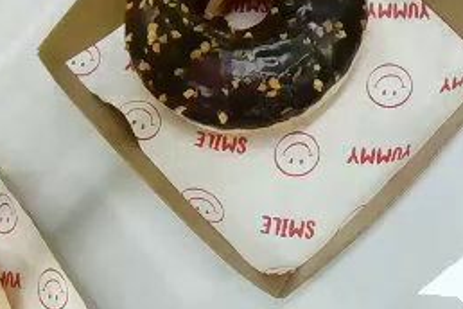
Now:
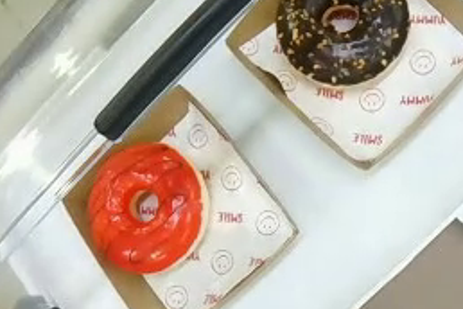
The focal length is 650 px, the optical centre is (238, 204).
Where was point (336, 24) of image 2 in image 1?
[232, 17]
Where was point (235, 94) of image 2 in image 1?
[62, 144]
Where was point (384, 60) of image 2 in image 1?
[319, 80]
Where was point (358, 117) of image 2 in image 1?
[271, 187]
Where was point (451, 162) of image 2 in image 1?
[442, 273]
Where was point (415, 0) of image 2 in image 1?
out of view
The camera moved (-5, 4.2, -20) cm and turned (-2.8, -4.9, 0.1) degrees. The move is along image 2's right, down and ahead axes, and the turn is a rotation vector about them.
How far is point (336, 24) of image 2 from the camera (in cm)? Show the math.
Same point in image 1: (232, 17)
Lens distortion: too large to triangulate
Depth ~ 43.6 cm
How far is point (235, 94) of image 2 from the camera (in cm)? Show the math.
Same point in image 1: (62, 144)
Lens distortion: too large to triangulate
Depth ~ 47.2 cm
